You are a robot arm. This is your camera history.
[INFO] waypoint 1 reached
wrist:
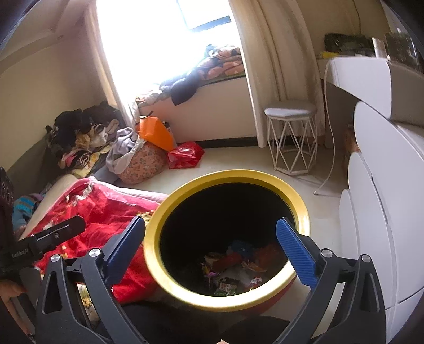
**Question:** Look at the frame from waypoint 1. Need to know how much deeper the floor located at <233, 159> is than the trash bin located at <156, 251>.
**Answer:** 1.16 m.

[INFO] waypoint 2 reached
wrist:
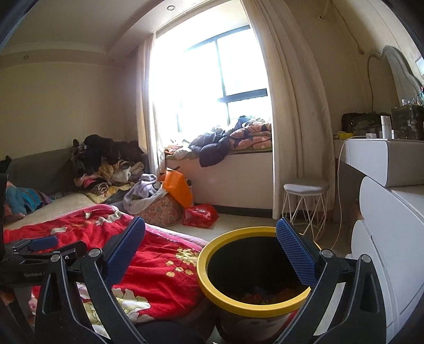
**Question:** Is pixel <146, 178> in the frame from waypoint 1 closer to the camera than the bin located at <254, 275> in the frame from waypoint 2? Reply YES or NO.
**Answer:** NO.

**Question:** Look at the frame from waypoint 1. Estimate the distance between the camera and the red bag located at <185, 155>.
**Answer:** 1.48 m.

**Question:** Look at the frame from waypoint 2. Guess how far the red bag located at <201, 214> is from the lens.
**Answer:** 1.54 m.

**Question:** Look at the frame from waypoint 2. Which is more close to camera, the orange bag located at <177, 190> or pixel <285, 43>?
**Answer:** Pixel <285, 43>.

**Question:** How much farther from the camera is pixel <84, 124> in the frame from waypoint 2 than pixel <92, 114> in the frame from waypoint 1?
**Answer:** 0.44 m.

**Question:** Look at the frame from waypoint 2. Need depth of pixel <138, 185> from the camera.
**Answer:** 1.55 m.

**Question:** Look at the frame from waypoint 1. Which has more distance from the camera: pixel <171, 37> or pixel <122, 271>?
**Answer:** Pixel <171, 37>.

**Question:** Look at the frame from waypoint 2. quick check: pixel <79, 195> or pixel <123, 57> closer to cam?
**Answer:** Pixel <79, 195>.

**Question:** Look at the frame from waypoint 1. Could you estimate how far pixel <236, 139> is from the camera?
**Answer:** 1.49 m.

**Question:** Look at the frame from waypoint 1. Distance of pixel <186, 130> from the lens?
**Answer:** 1.64 m.

